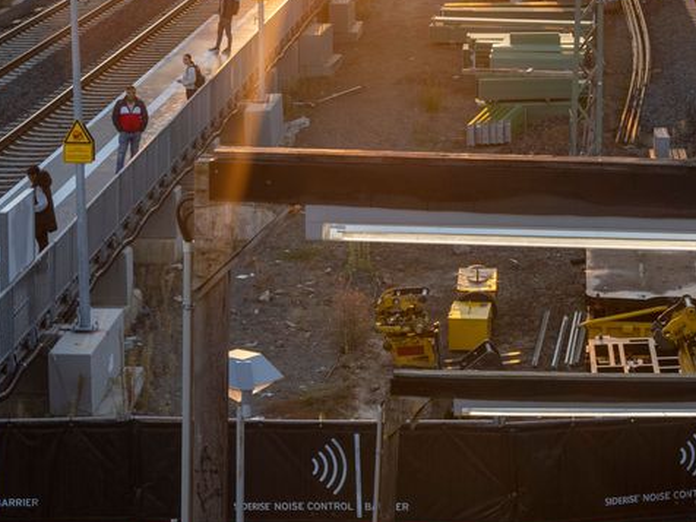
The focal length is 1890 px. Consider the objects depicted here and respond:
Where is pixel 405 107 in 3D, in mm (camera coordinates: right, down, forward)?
(1150, -3057, 37605)

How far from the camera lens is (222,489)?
24.2ft

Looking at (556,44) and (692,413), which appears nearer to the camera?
(692,413)

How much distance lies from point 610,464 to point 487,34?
29121 millimetres

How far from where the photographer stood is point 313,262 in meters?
26.8

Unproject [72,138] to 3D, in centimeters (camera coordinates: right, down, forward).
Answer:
(-281, -126, 1948)

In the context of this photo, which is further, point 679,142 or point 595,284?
point 679,142

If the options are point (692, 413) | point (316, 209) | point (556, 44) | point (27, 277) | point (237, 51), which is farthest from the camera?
point (556, 44)

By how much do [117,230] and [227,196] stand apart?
16.6 meters

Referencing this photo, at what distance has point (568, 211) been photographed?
275 inches

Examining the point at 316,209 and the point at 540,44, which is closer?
the point at 316,209

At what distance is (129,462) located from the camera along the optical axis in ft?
47.3

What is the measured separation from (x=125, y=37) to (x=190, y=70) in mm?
9503

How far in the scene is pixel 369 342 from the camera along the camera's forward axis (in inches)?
920

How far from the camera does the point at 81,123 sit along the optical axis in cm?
1978

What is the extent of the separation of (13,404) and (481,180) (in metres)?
13.7

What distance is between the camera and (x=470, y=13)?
150 feet

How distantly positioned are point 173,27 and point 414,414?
33375 millimetres

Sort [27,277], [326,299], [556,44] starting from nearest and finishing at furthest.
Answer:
[27,277] → [326,299] → [556,44]

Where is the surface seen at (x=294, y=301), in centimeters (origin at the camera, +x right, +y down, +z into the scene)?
(-70, 54, 2505)

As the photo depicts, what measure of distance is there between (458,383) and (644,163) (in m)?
2.67

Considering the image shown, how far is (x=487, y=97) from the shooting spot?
35843 millimetres

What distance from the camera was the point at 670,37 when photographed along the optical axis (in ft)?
138
